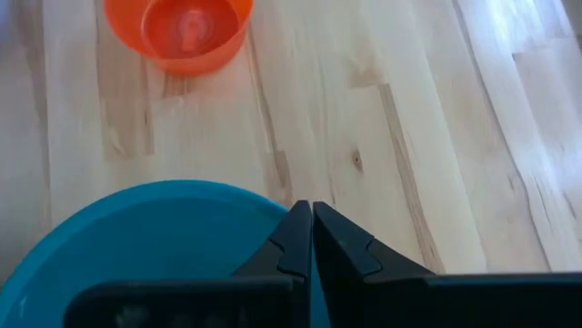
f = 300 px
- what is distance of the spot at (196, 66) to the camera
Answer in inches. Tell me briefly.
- Estimated at 9.3 inches.
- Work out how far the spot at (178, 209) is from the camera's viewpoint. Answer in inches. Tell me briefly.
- 4.9 inches.
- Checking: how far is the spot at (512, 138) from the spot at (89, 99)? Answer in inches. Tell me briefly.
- Looks like 15.2 inches.
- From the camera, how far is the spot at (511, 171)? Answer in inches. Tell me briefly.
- About 10.6 inches from the camera.
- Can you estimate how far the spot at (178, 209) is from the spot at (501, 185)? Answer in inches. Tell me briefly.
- Best guess: 10.9 inches.
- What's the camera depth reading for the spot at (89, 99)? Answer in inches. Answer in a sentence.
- Its depth is about 10.2 inches.
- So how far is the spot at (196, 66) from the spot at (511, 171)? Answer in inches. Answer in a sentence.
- It's about 11.5 inches.
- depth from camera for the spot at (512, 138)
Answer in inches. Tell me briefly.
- Somewhere near 10.8 inches.
